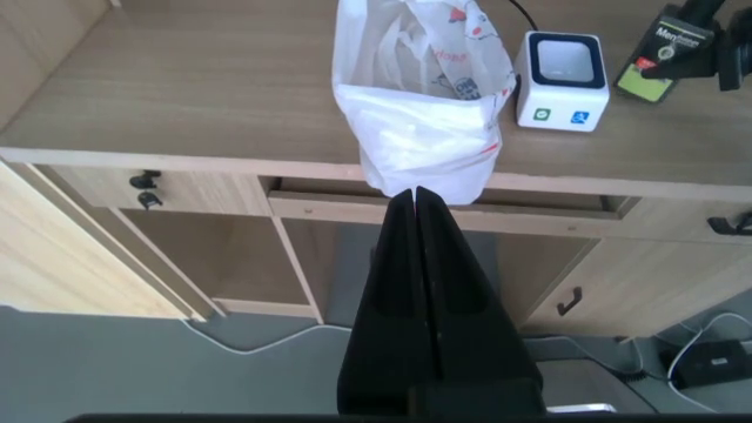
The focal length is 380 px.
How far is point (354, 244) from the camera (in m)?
1.156
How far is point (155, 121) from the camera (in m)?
0.475
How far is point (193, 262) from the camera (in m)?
0.843
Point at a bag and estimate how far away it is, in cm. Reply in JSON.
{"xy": [424, 72], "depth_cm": 51.8}
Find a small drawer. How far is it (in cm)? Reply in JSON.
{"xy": [189, 192], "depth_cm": 52.0}
